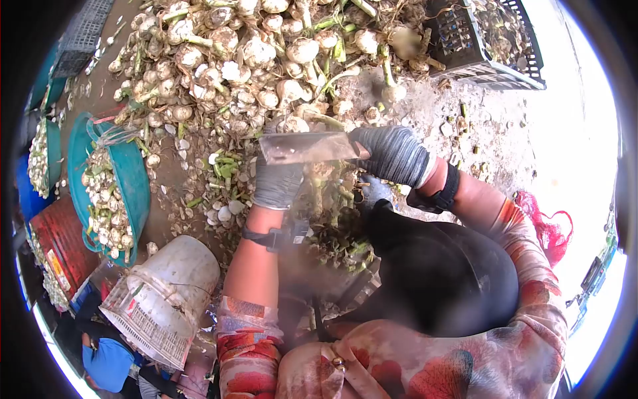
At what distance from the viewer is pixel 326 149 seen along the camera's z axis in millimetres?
271

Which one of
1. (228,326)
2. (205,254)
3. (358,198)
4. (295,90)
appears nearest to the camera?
(228,326)

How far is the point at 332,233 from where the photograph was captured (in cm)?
54.0

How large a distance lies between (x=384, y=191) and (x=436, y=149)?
0.642ft

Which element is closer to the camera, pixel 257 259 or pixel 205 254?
pixel 257 259

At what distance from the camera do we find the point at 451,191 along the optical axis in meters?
0.253

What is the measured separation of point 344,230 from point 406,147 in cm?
32.4

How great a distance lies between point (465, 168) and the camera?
19.75 inches

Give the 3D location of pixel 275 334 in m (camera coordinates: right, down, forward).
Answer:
(-0.070, 0.201, 0.262)

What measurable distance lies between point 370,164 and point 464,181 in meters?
0.151

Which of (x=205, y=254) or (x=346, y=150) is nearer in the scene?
(x=346, y=150)

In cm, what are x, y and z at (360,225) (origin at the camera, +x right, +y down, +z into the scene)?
(10.3, 5.8, 52.5)

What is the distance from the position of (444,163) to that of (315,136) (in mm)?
197

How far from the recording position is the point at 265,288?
0.275 meters

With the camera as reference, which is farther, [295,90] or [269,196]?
[295,90]

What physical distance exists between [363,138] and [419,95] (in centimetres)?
30.4

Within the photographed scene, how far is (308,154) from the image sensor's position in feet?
0.838

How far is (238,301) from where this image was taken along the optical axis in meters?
0.247

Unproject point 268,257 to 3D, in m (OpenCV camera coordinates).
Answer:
(-0.075, 0.079, 0.284)

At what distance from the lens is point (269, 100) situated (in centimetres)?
38.6

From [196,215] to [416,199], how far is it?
593 millimetres

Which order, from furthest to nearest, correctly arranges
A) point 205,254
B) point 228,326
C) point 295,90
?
point 205,254, point 295,90, point 228,326

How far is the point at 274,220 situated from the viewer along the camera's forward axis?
0.952ft
